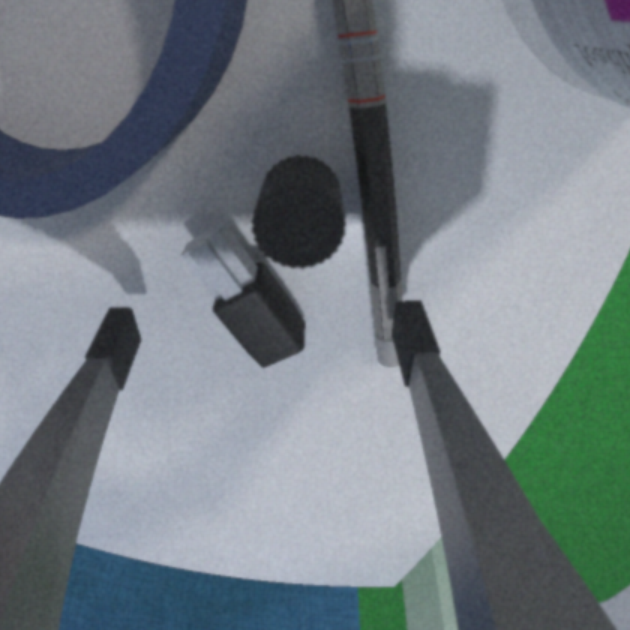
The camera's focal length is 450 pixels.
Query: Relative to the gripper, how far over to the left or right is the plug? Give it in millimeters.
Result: Left by 3 mm
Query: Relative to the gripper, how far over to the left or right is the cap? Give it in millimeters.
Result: Right by 9 mm
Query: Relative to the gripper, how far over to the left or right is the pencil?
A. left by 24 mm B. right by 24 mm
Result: B. right by 24 mm
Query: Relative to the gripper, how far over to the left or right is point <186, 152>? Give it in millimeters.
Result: Left by 17 mm
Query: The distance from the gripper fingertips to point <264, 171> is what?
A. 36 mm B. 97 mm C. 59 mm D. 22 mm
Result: A. 36 mm
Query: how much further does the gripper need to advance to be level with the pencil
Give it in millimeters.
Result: 7 mm
